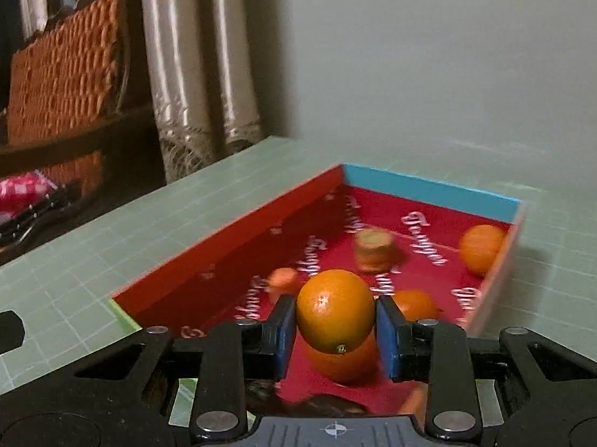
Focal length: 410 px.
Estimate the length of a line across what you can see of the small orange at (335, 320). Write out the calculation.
Actual span ≈ 2.7 cm
Edges: (335, 269), (335, 353)
Span in the image = 353 − 269 = 84 px
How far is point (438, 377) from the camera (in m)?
0.071
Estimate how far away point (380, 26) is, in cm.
52.3
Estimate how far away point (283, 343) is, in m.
0.097
